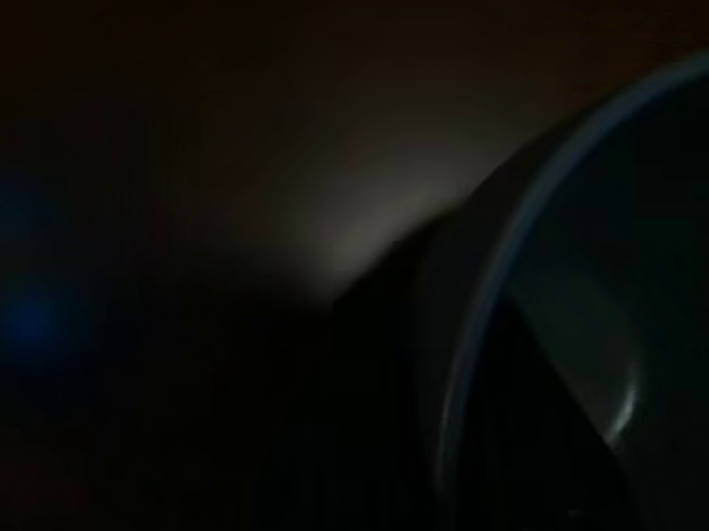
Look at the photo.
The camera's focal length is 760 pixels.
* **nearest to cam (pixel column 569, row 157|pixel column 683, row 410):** Pixel column 569, row 157.
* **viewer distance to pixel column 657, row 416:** 15.1 centimeters.
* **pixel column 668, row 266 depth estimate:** 14.0 centimeters.
